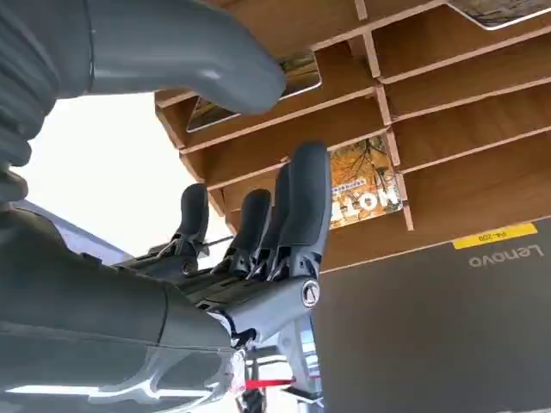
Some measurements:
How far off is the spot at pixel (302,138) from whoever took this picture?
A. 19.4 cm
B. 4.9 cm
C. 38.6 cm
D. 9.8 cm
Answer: A
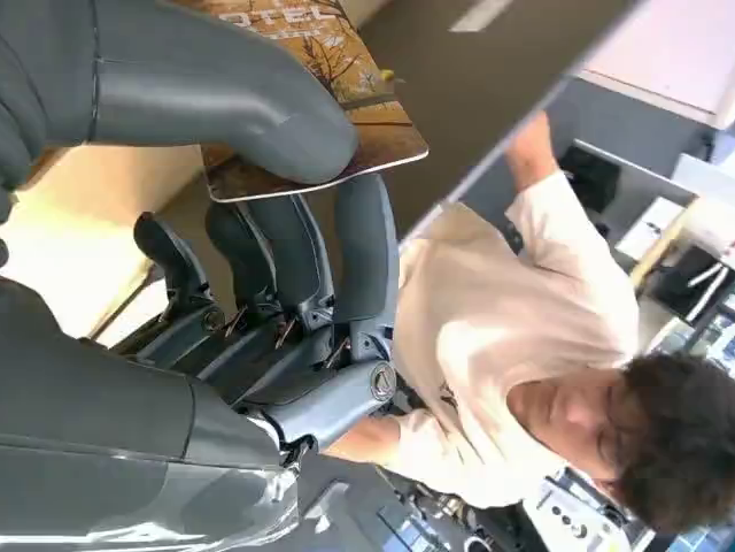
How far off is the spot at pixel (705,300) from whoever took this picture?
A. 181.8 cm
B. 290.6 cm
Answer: B
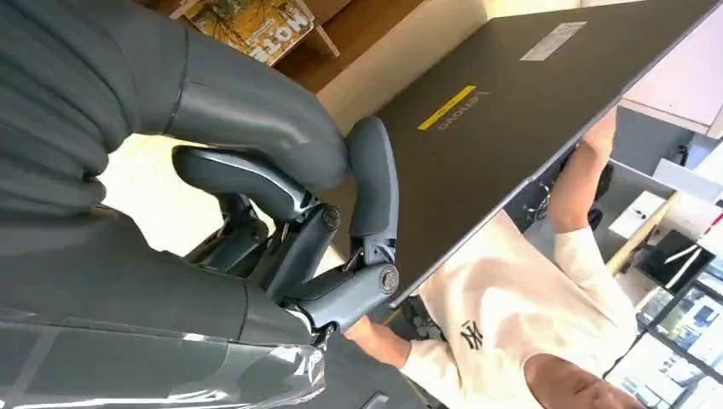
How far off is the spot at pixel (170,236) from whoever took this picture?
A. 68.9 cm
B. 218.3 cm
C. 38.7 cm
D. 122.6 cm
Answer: C
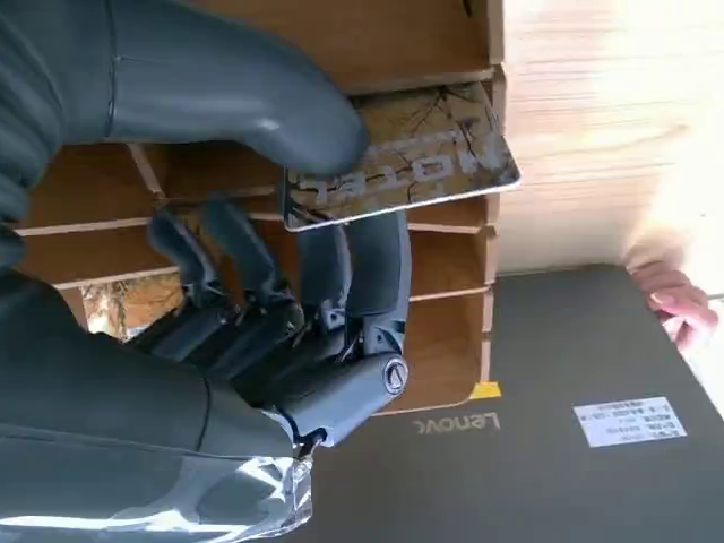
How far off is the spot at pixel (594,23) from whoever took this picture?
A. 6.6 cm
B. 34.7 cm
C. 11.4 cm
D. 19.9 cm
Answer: D
